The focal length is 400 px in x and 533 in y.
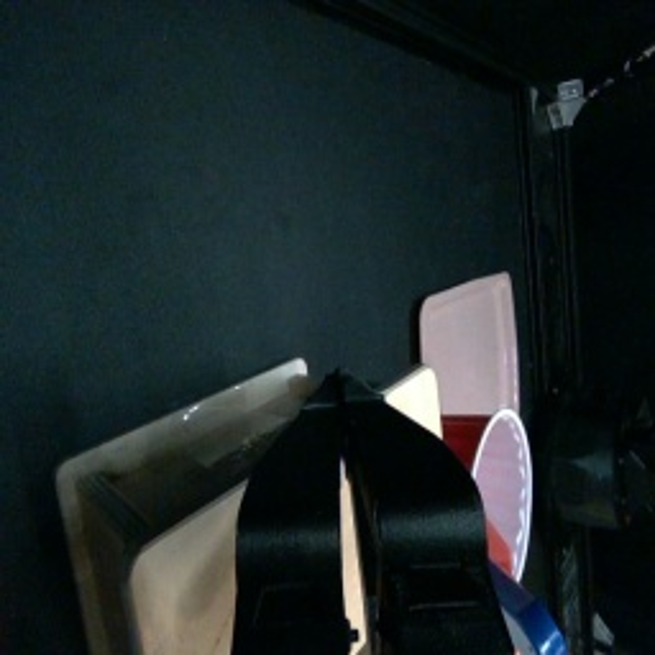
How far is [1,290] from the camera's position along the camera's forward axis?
159 mm
